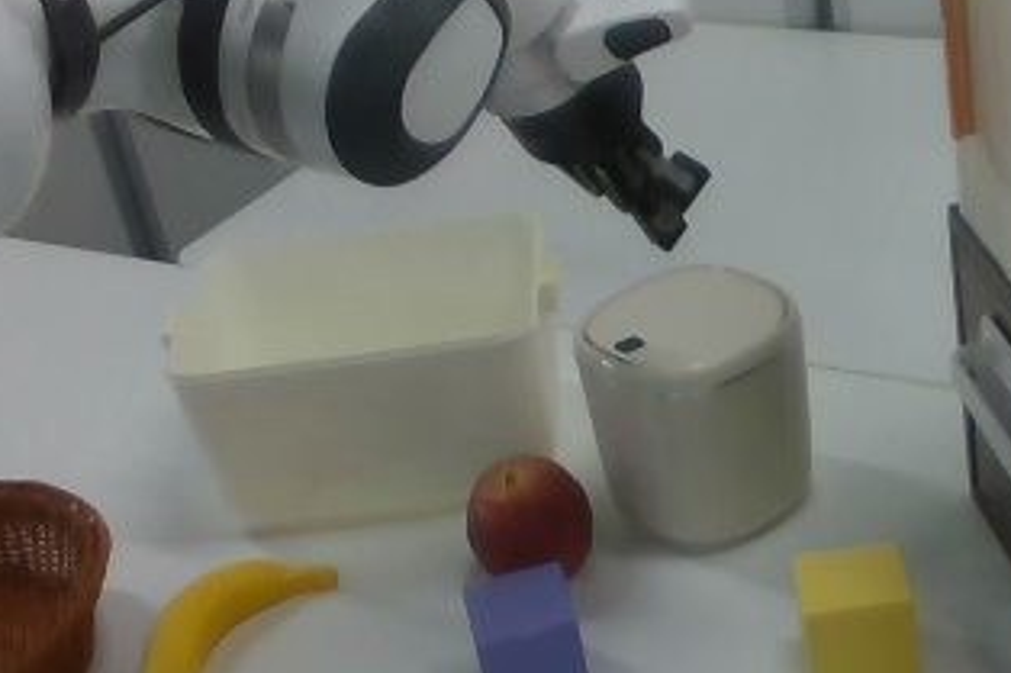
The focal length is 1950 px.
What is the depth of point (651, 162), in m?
1.037
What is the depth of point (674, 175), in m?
1.039
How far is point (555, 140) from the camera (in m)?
1.000
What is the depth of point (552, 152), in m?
1.012
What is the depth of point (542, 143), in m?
1.005
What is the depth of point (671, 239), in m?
1.129
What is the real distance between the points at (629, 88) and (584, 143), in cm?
3.7
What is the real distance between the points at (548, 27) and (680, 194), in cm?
13.9
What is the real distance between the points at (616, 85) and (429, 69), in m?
0.166
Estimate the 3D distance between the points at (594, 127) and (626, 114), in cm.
2.1
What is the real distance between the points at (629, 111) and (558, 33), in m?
0.085
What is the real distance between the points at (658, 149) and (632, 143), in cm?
2.0
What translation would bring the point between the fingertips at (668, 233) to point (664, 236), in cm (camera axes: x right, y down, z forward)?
-0.1, 0.4, -1.4
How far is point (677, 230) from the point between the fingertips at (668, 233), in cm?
1.7
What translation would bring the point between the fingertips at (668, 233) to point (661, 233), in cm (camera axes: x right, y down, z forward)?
-0.3, 0.2, -1.8
